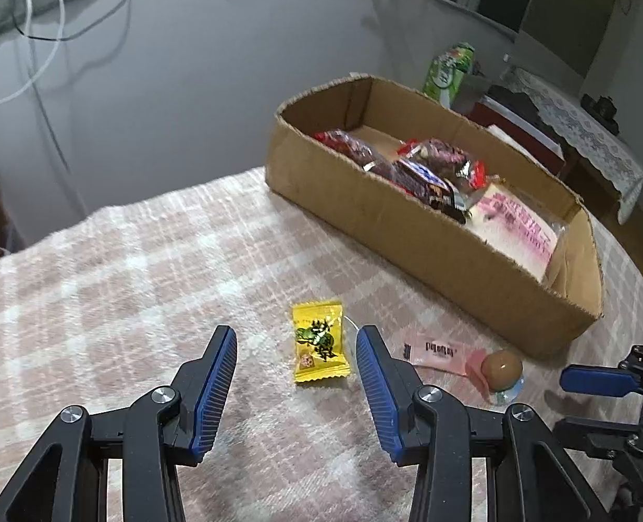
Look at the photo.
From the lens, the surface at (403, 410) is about 3in away.
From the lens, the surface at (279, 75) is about 23in away.
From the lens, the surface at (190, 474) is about 4in away.
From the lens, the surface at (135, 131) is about 19in away.
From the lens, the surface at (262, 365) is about 6in away.
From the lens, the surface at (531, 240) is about 8in away.
